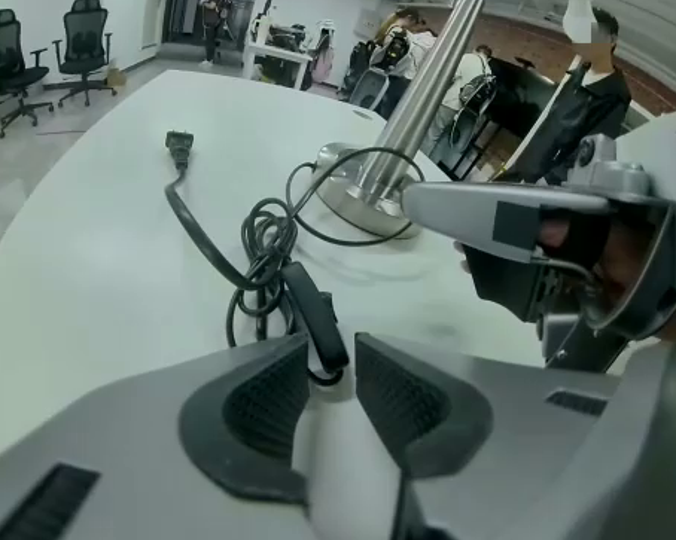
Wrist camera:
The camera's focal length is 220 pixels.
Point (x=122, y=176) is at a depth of 13.7 cm.
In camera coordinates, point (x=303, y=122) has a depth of 33.4 cm.
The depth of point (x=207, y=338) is 11.1 cm.
